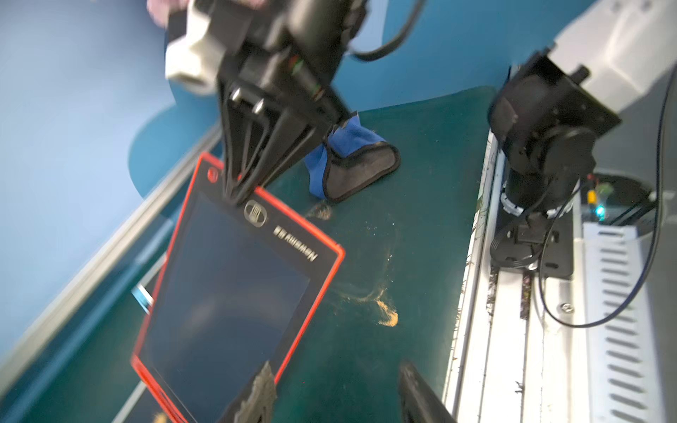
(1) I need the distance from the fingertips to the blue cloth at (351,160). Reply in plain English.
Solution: Straight-line range from the fingertips to the blue cloth: 38.0 centimetres.
